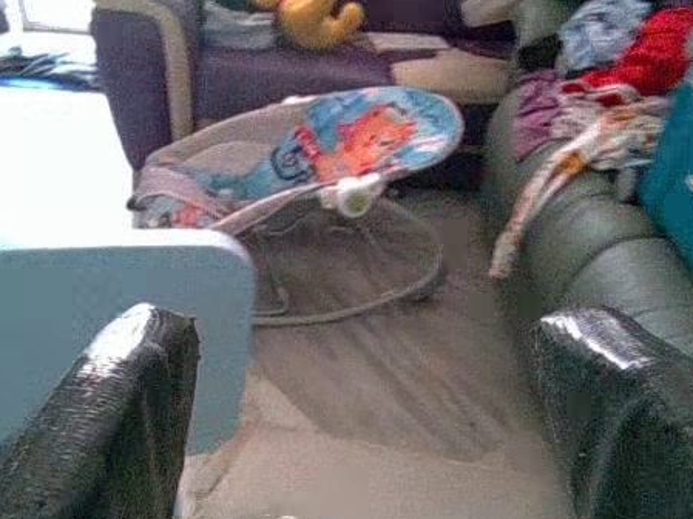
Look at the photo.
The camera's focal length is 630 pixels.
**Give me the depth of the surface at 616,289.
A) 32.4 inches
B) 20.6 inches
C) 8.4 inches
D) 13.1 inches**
A

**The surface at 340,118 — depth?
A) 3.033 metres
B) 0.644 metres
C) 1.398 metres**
C

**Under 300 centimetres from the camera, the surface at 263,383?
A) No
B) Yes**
B

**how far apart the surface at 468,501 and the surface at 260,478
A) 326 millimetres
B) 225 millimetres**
A

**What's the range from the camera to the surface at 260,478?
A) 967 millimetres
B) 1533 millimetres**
A

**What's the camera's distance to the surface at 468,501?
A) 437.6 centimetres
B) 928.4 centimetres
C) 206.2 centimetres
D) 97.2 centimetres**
D

